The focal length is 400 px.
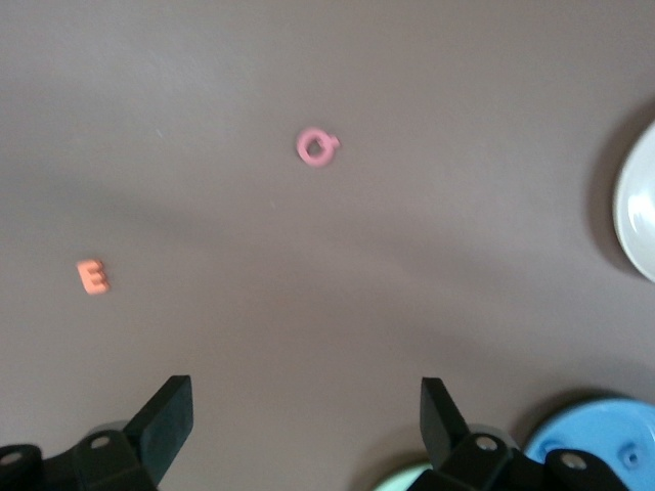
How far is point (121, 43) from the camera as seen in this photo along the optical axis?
0.357 m

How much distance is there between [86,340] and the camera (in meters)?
0.421

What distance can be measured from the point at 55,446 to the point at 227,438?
19.5 cm

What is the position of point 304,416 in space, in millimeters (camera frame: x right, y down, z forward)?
(-30, 190, 451)

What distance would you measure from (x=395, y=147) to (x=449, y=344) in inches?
8.68

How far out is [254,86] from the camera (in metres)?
0.370

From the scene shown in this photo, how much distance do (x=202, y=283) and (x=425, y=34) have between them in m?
0.326

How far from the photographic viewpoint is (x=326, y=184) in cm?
39.2

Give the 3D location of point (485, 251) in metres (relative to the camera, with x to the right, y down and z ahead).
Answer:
(0.162, 0.001, 0.414)

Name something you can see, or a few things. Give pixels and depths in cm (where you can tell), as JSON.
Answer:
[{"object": "green plate", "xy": [404, 479]}, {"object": "blue plate", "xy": [604, 441], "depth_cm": 45.1}]

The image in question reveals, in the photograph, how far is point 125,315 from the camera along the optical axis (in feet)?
1.367

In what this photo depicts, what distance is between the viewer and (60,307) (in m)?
0.412

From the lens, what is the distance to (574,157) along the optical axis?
395mm

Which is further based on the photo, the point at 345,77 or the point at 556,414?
the point at 556,414

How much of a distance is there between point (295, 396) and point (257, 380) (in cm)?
4.7

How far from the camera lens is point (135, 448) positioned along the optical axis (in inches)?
4.39

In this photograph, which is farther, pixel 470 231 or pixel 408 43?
pixel 470 231

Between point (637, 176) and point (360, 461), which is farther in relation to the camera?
point (360, 461)
